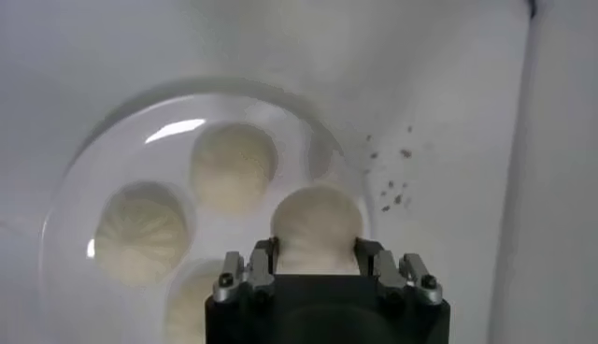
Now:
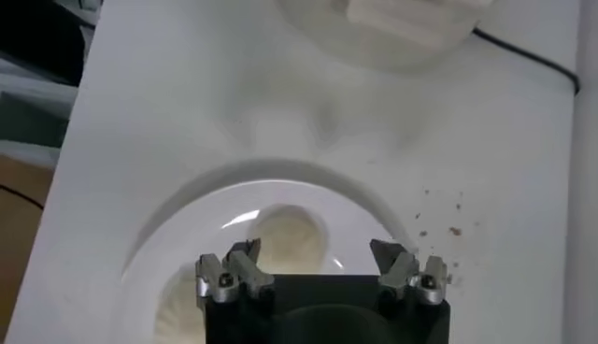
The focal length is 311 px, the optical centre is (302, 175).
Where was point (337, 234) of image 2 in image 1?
[285, 152]
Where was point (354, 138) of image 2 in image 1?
[305, 56]
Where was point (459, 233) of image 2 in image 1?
[409, 155]
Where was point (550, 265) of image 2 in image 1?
[494, 186]
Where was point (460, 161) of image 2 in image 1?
[413, 83]
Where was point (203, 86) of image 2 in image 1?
out of view
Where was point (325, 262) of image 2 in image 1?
[275, 178]
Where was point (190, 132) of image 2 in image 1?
[123, 43]
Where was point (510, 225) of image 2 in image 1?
[459, 148]
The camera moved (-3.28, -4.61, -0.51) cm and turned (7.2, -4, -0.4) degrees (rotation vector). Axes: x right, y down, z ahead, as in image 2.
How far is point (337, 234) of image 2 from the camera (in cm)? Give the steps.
Same point in image 1: (285, 152)
Lens distortion: small
Corrected for the turn = (285, 152) rotated by (-7.2, 4, 0.4) degrees = (307, 191)
Disparity in y = 191 - 234 = -43 px
Pixels from centre = 191 - 175 = 16 px
Depth = (focal length · move down - pixels from centre · move ahead) / disparity = (311 · (-4.61) - 16 · (-0.51)) / (-43) = (-1433.71 - (-8.16)) / (-43) = -1425.55 / (-43) = 33.2 cm
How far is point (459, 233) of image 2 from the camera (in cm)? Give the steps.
Same point in image 1: (409, 155)
Lens distortion: small
Corrected for the turn = (409, 155) rotated by (-7.2, 4, 0.4) degrees = (434, 195)
Disparity in y = 195 - 233 = -38 px
Pixels from centre = 195 - 175 = 20 px
Depth = (focal length · move down - pixels from centre · move ahead) / disparity = (311 · (-4.61) - 20 · (-0.51)) / (-38) = (-1433.71 - (-10.2)) / (-38) = -1423.51 / (-38) = 37.5 cm
